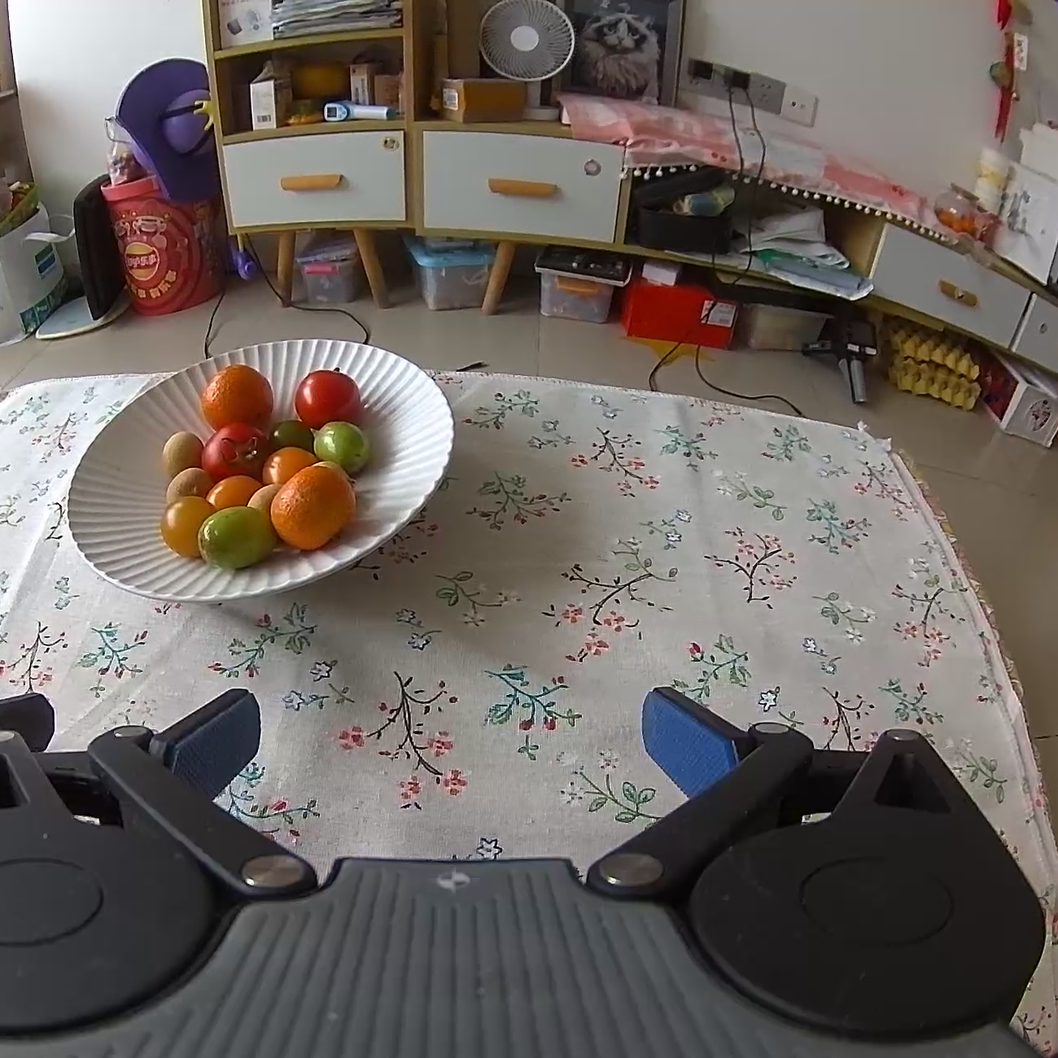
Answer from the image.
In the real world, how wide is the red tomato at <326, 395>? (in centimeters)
Around 3.5 centimetres across.
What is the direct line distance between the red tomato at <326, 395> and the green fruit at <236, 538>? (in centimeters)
About 10.5 centimetres, straight-line.
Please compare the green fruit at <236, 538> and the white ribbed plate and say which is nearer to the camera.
I'd say the green fruit.
